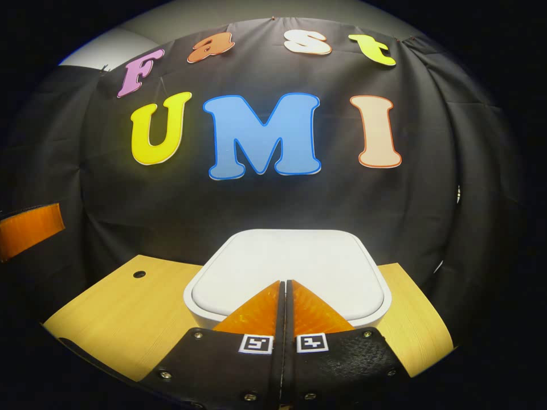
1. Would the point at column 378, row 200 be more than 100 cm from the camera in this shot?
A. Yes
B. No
B. No
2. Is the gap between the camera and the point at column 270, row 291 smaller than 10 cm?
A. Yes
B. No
B. No
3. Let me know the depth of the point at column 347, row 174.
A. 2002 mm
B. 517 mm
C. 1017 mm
B. 517 mm
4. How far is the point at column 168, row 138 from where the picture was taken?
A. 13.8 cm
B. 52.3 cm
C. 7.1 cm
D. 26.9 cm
B. 52.3 cm
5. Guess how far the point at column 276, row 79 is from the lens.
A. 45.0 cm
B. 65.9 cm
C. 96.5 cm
A. 45.0 cm
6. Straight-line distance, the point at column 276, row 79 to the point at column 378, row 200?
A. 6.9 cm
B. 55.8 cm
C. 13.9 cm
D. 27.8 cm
B. 55.8 cm
